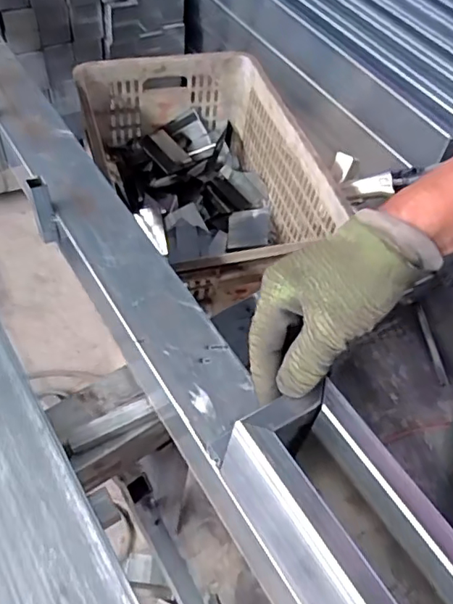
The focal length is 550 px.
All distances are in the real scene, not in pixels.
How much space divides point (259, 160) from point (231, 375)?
0.686 m

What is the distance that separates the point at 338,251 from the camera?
36.9 cm

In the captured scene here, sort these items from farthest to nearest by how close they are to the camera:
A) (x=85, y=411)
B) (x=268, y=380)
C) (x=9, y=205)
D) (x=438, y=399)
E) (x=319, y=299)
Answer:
(x=9, y=205)
(x=438, y=399)
(x=85, y=411)
(x=268, y=380)
(x=319, y=299)

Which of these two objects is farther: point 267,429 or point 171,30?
point 171,30

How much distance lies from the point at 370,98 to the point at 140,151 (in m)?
0.761

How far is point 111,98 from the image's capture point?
1.064m

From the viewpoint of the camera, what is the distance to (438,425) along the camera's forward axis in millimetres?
1336

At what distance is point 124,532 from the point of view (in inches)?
43.89

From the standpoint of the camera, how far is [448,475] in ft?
4.178

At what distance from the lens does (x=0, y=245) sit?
4.932 feet

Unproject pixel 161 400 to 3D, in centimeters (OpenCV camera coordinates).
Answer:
(-6.8, 10.5, 57.9)

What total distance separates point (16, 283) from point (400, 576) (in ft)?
4.141

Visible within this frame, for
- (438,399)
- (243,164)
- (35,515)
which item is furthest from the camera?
(438,399)

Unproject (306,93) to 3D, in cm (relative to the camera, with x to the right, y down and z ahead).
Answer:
(23.2, -60.8, 159.4)

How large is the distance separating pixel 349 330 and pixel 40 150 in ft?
1.659

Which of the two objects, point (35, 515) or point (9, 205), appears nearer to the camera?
point (35, 515)

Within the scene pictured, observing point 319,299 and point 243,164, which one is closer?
point 319,299

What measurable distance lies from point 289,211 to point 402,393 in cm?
61.4

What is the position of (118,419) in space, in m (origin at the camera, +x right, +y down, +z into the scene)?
(-0.111, 0.121, 0.561)

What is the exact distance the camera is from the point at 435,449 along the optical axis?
1305 millimetres

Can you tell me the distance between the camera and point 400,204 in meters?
0.369

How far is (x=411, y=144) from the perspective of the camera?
1.523 m

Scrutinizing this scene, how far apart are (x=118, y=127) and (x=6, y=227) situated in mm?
608
